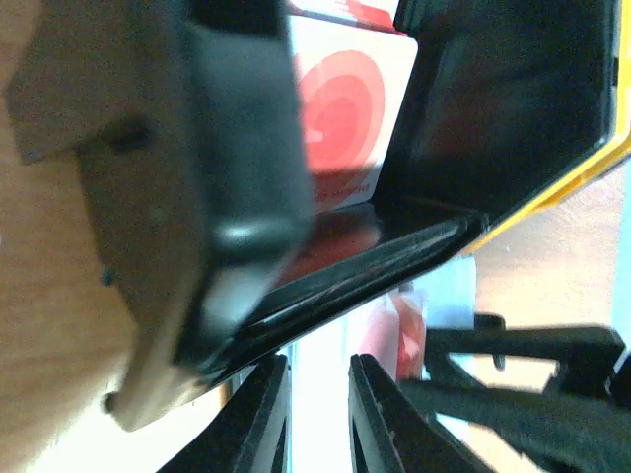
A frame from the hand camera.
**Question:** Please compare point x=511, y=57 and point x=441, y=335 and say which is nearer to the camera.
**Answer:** point x=511, y=57

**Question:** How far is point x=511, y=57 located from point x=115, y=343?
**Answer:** approximately 127 millimeters

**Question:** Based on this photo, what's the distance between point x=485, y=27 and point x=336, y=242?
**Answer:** approximately 74 millimeters

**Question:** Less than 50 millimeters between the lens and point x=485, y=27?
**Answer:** no

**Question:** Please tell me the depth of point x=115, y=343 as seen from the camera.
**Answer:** approximately 95 millimeters

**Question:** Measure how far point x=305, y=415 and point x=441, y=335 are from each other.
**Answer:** approximately 78 millimeters

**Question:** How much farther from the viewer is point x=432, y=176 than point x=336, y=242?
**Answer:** approximately 27 millimeters

